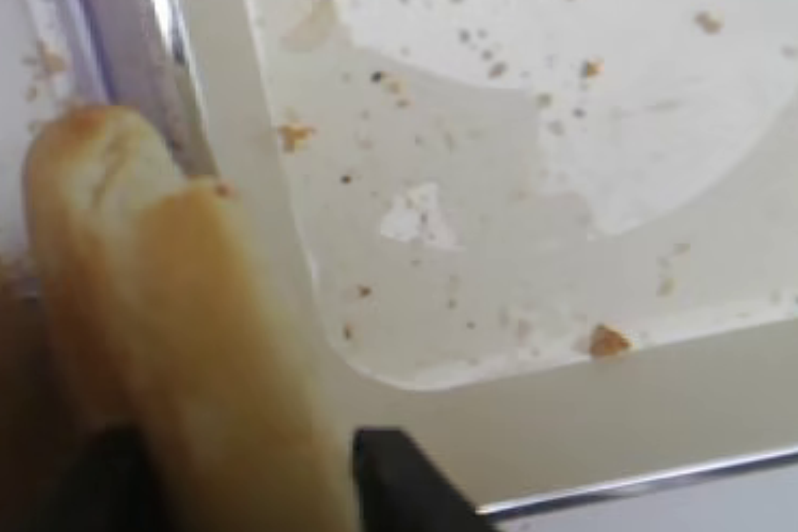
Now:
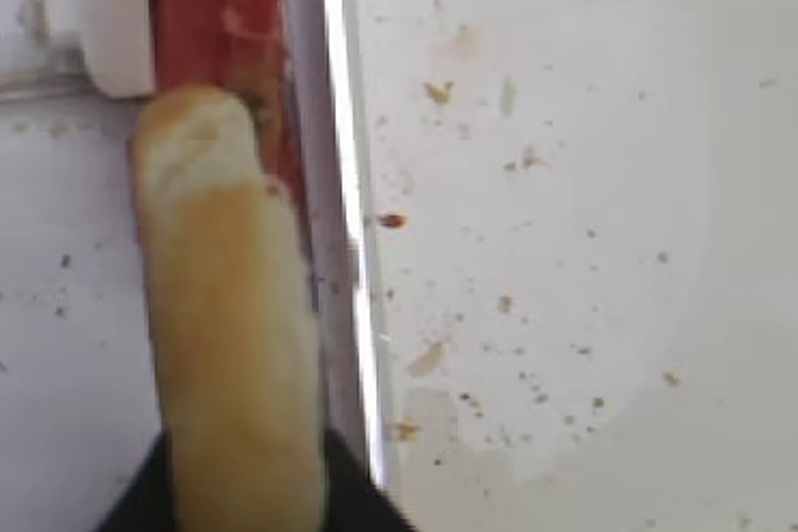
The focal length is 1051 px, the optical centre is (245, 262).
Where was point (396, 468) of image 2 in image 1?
[283, 191]
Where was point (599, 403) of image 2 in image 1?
[591, 70]
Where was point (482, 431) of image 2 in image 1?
[409, 129]
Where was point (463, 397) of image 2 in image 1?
[374, 78]
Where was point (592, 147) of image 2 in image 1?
out of view
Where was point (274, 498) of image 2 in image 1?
moved
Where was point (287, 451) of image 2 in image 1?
moved
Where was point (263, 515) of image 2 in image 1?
moved
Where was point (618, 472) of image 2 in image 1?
[627, 175]
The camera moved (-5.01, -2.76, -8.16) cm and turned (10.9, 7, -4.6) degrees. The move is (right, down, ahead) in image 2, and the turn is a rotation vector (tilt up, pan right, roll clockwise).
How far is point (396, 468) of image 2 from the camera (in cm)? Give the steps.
Same point in image 1: (283, 191)
Lens distortion: small
With the camera's turn undone = (283, 191) rotated by (-10.9, -7, 4.6) degrees = (151, 390)
Disparity in x = 151 - 396 = -245 px
Pixels from centre = 151 - 245 = -94 px
Depth = (focal length × move right - pixels from centre × move ahead) / disparity = (1051 × (-5.01) - (-94) × (-8.16)) / (-245) = (-5265.51 - 767.04) / (-245) = -6032.55 / (-245) = 24.6 cm
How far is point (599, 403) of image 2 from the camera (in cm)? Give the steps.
Same point in image 1: (591, 70)
Lens distortion: small
With the camera's turn undone = (591, 70) rotated by (-10.9, -7, 4.6) degrees = (455, 297)
Disparity in x = 455 - 599 = -144 px
Pixels from centre = 455 - 245 = 210 px
Depth = (focal length × move right - pixels from centre × move ahead) / disparity = (1051 × (-5.01) - 210 × (-8.16)) / (-144) = (-5265.51 - (-1713.6)) / (-144) = -3551.91 / (-144) = 24.7 cm
